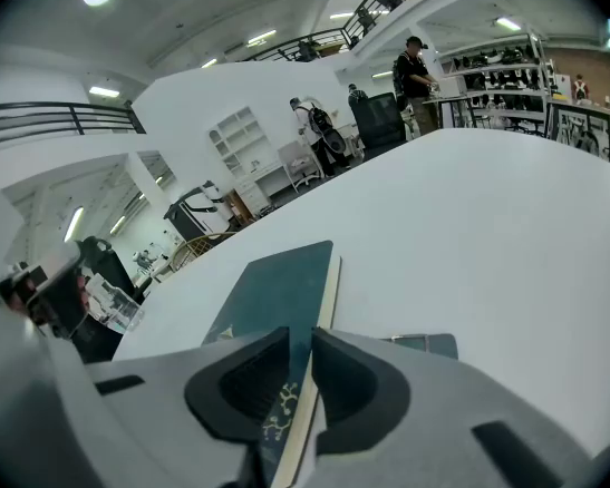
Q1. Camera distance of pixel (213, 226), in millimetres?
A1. 2447

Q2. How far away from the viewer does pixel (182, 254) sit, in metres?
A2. 2.450

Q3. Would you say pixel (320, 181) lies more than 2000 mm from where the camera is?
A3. Yes.

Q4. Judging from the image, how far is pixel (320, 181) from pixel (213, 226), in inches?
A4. 82.0

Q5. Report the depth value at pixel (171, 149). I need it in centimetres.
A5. 260.4

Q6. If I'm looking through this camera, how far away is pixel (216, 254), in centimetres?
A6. 41.5

